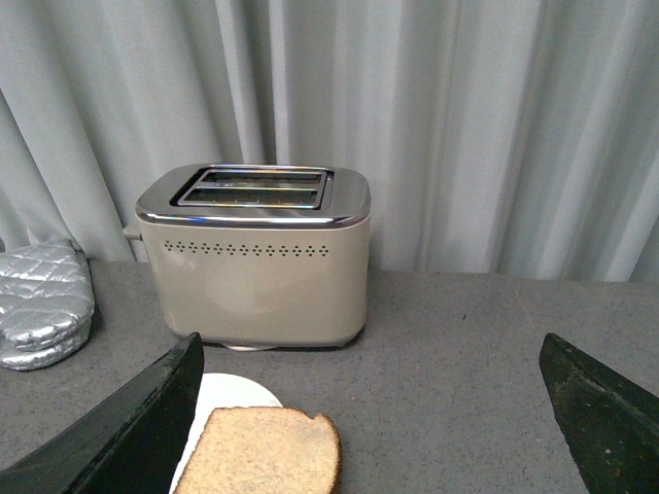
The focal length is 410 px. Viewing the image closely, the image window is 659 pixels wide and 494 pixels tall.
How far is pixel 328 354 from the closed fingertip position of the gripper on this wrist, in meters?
0.399

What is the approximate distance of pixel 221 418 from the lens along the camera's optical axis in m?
0.391

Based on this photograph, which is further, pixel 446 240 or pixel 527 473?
pixel 446 240

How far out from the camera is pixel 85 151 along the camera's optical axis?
22.89 inches

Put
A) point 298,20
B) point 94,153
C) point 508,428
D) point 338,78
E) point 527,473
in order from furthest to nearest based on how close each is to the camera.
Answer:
point 94,153
point 338,78
point 298,20
point 508,428
point 527,473

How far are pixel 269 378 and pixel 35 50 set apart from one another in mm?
491

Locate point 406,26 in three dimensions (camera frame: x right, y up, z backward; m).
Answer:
(0.089, 0.263, -0.474)

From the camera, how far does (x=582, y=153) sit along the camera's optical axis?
536 millimetres

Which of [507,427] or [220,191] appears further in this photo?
[220,191]

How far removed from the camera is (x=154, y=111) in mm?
534

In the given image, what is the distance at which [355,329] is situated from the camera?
1.587 ft

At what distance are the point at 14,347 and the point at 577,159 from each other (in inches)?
28.96

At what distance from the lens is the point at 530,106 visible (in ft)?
1.721

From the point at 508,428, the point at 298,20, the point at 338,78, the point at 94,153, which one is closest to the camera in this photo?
the point at 508,428

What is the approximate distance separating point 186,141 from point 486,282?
47.7cm

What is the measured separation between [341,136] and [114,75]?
31.5 cm

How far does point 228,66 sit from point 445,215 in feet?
1.221

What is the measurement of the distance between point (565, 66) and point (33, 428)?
2.385 feet

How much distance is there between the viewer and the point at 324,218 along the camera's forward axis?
398mm

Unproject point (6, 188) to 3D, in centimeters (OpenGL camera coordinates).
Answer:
(-48.6, 9.5, -61.1)

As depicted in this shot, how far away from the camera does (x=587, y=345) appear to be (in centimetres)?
49.6

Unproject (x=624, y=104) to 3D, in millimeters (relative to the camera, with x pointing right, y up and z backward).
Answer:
(370, 185, -509)

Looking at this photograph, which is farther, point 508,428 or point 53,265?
point 53,265

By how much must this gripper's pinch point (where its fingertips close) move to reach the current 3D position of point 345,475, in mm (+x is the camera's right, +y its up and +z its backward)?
(6, -176, -260)

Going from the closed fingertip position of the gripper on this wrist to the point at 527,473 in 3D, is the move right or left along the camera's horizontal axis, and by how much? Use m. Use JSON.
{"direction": "right", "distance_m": 0.167}

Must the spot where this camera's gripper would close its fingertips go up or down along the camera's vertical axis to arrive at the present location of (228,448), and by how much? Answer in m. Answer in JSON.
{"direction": "down", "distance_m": 0.152}

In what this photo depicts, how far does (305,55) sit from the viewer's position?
0.523 m
